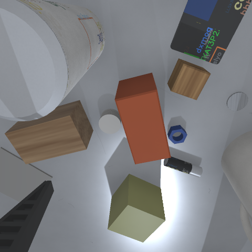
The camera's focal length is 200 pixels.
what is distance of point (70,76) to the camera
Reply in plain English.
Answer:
The camera sees point (70,76) at a depth of 9.3 cm.
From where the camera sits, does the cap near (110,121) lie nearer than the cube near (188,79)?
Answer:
Nope
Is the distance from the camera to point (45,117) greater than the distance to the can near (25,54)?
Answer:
Yep
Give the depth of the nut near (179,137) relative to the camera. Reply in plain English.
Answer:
Along the camera's viewing axis, the nut near (179,137) is 24.8 cm out.
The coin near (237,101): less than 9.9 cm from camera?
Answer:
Nope
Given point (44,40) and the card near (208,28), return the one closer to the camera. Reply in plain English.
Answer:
Of point (44,40) and the card near (208,28), the shallower in depth is point (44,40).
